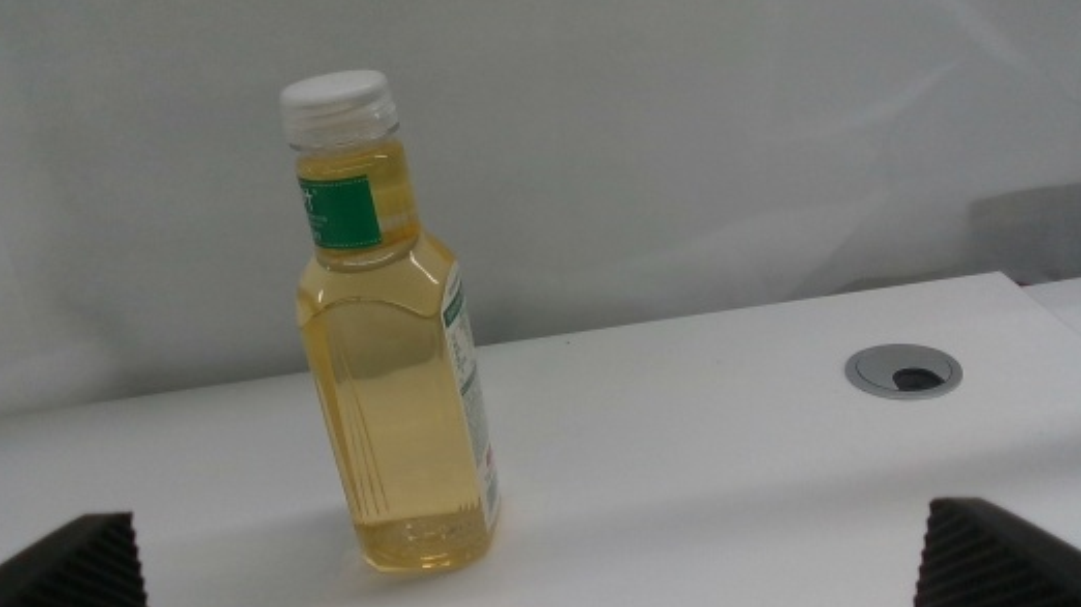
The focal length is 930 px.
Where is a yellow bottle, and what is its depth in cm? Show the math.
Pixel: (392, 417)
Endpoints: (304, 338), (467, 307)
Size in the image = √((467 - 304)² + (338 - 307)²) = 166 px
True size ≈ 6.3 cm
Depth = focal length × true size / size in the image = 930 × 6.3 / 166 = 35.3 cm
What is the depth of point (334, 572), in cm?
40.7
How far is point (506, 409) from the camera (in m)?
0.512
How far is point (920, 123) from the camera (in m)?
0.573
